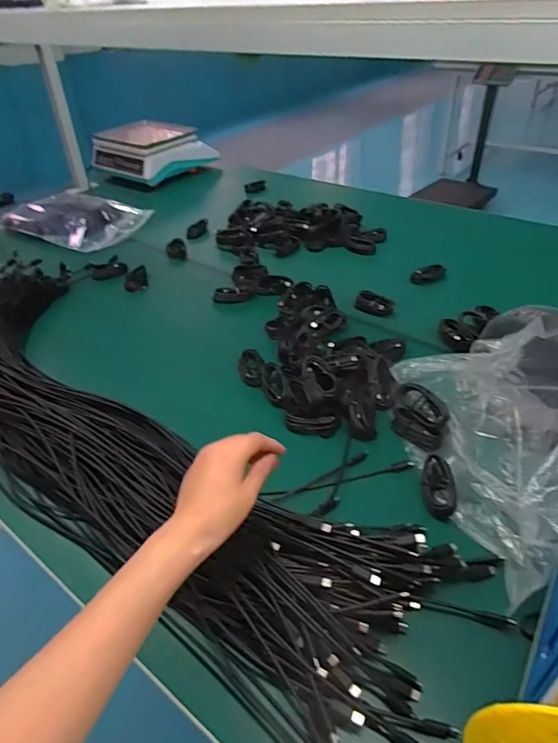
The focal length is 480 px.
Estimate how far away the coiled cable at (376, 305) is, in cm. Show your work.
Opposite edges: (355, 297), (393, 312)
True size ≈ 7.6 cm
Size in the image = sqrt((393 - 355)^2 + (312 - 297)^2) = 41 px
Distance from the camera = focal length * true size / size in the image = 480 * 7.6 / 41 = 89.0 cm
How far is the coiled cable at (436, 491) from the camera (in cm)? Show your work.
Opposite edges: (434, 453), (442, 521)
True size ≈ 8.1 cm
Size in the image = sqrt((442 - 434)^2 + (521 - 453)^2) = 68 px
Distance from the camera = focal length * true size / size in the image = 480 * 8.1 / 68 = 57.2 cm
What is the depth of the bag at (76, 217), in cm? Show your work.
Opposite edges: (0, 225), (153, 212)
True size ≈ 40.0 cm
Size in the image = sqrt((153 - 0)^2 + (225 - 212)^2) = 154 px
Distance from the camera = focal length * true size / size in the image = 480 * 40.0 / 154 = 124.7 cm
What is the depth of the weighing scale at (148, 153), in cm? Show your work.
Opposite edges: (91, 138), (219, 157)
True size ≈ 42.4 cm
Size in the image = sqrt((219 - 91)^2 + (157 - 138)^2) = 129 px
Distance from the camera = focal length * true size / size in the image = 480 * 42.4 / 129 = 157.8 cm
